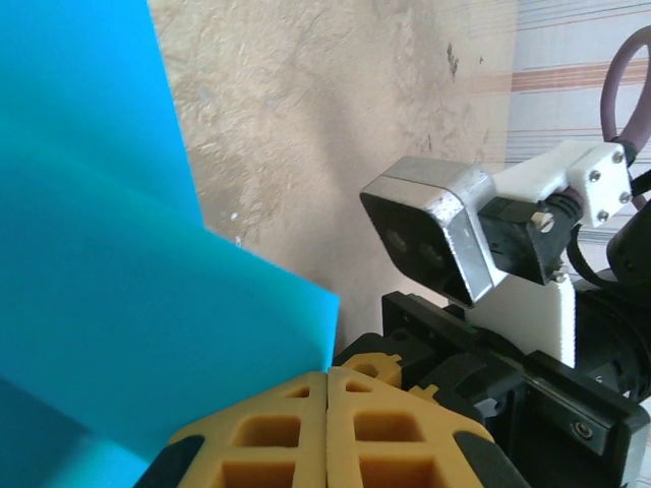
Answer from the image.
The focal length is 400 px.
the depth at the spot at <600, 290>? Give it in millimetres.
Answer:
Roughly 169 millimeters.
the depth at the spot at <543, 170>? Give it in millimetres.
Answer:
Roughly 112 millimeters.
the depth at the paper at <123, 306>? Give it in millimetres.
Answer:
Roughly 63 millimeters.
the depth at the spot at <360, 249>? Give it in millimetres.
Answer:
Roughly 186 millimeters.
